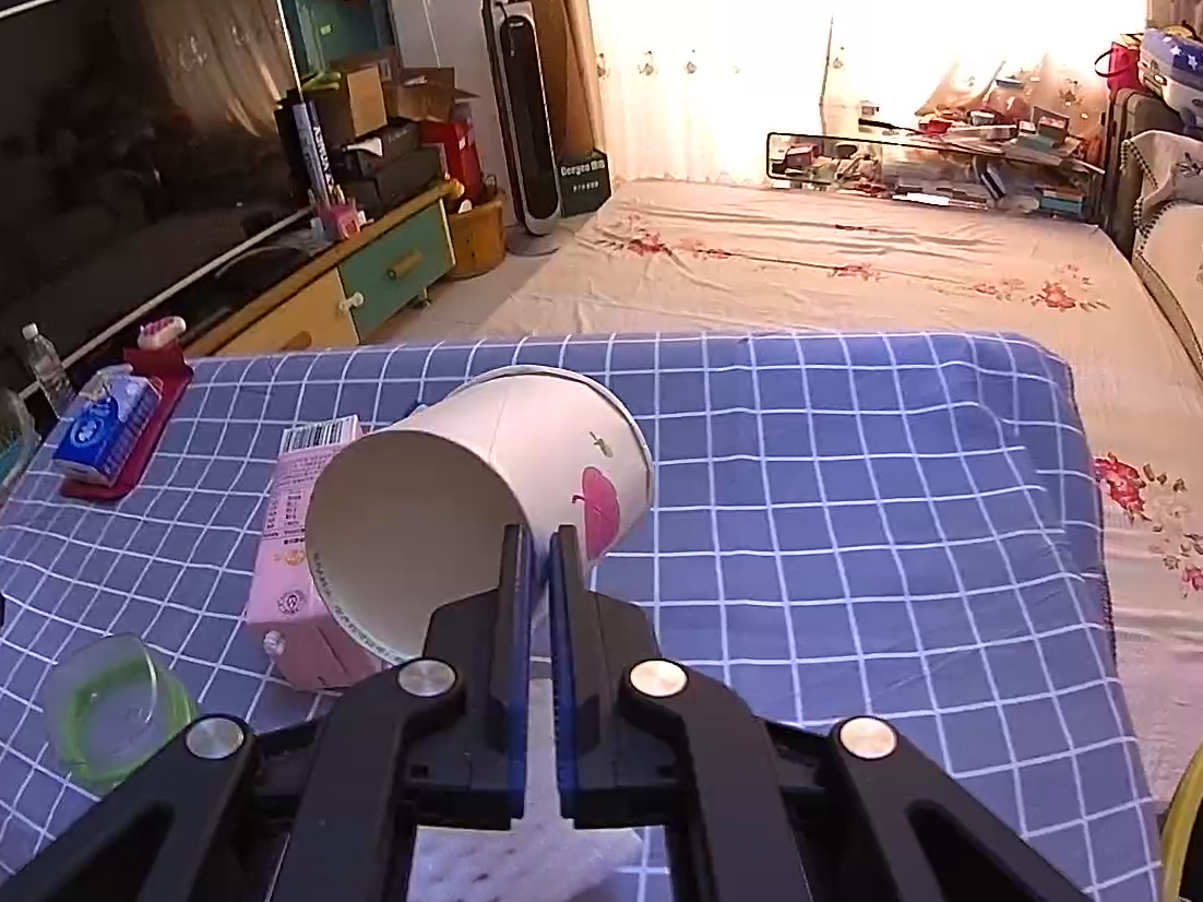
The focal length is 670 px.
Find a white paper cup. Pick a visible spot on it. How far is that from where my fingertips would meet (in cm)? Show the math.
Where the fingertips would meet: pixel (540, 567), depth ≈ 12.9 cm
White paper cup: pixel (411, 512), depth ≈ 12.9 cm
Forward = object depth − fingertip depth = 12.9 − 12.9 = 0.0 cm
Right of the fingertips ≈ -2.5 cm
Down from the fingertips ≈ -1.1 cm
Total distance = √(forward² + right² + down²) = √(0.0² + (-2.5)² + (-1.1)²) = 2.7 cm
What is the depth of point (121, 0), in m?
1.224
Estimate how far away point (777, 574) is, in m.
0.254
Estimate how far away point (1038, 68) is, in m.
1.755
